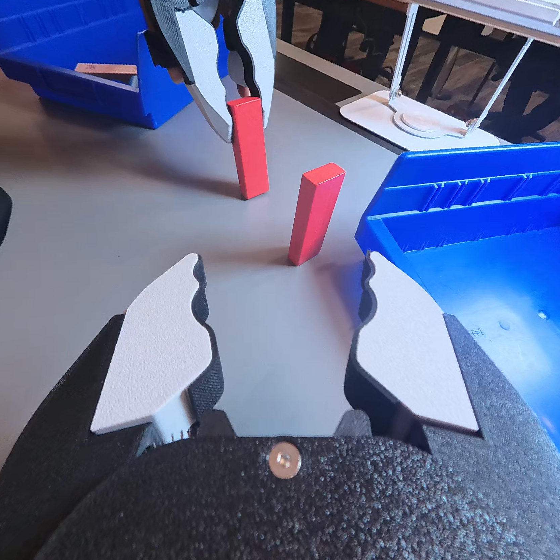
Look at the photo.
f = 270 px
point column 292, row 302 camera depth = 22.9 cm
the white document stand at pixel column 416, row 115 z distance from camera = 42.9 cm
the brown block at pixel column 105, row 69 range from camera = 37.1 cm
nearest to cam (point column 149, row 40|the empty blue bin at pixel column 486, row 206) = Point column 149, row 40
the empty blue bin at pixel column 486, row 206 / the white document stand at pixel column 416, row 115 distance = 27.6 cm
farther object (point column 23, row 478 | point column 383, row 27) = Point column 383, row 27
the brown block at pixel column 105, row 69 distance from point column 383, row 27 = 172.6 cm
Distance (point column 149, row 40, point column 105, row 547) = 27.6 cm
